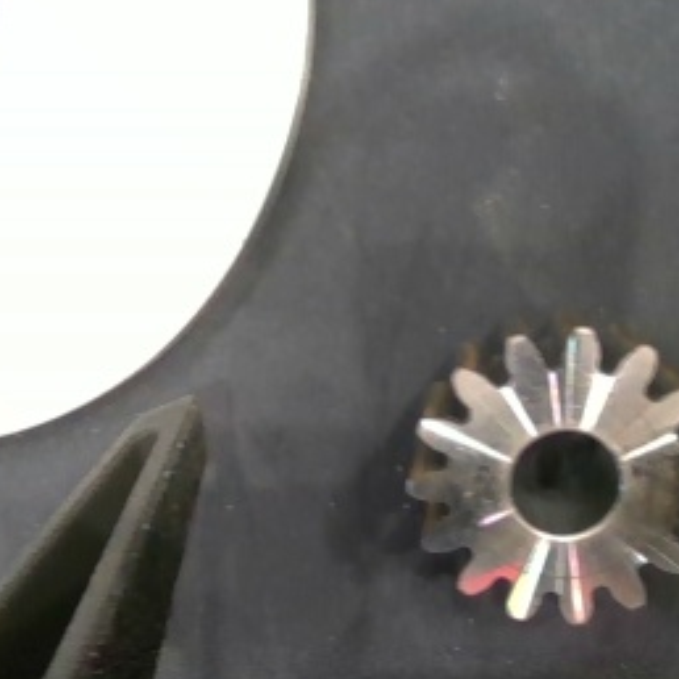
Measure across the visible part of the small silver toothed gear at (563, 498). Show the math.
True size ~ 3.5 cm
Opposite edges: (554, 594), (579, 329)
Size in the image = sqrt((579 - 554)**2 + (594 - 329)**2) = 266 px
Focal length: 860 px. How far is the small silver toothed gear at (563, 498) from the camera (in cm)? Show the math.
Distance from the camera = focal length * true size / size in the image = 860 * 3.5 / 266 = 11.3 cm
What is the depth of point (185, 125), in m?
0.122
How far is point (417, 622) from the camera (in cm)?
15.1
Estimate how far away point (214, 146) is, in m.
0.123
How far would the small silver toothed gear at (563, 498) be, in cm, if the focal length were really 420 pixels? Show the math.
Distance from the camera = focal length * true size / size in the image = 420 * 3.5 / 266 = 5.5 cm
